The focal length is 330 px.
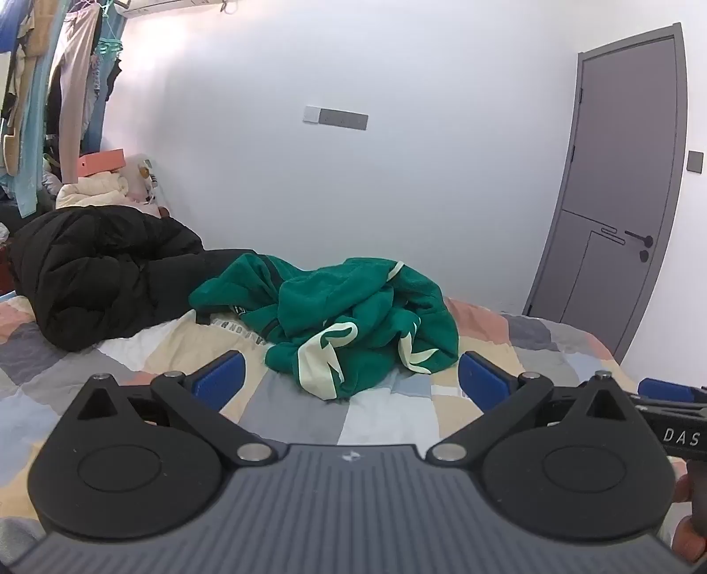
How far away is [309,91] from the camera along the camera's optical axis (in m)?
1.709

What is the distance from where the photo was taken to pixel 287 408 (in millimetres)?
526

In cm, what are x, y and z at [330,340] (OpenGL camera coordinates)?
(-3.9, -10.8, -58.8)

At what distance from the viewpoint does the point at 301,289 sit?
0.699 meters

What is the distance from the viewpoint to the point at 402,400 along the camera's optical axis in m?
0.576

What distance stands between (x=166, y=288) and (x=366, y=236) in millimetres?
1415

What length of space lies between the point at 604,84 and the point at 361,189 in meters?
1.679

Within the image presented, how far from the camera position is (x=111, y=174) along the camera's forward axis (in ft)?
5.182

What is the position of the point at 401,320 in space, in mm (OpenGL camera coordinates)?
(98, -82, -664)

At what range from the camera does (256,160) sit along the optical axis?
1860mm

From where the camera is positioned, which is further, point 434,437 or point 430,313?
point 430,313

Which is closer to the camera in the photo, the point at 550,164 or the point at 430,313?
the point at 430,313

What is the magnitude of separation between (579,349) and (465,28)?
1870mm

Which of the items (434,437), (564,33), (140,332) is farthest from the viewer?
(564,33)

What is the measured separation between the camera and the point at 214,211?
6.482 feet

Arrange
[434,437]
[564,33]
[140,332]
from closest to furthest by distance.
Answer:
[434,437] < [140,332] < [564,33]

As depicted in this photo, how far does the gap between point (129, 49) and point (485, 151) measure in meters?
2.604

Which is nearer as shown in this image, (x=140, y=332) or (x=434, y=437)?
(x=434, y=437)

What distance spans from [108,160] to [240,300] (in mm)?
1712

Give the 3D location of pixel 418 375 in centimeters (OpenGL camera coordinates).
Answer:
(13.5, -19.8, -65.8)

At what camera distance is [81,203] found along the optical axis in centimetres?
135.7

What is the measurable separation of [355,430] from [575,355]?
681 mm

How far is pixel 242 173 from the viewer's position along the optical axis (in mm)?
1889
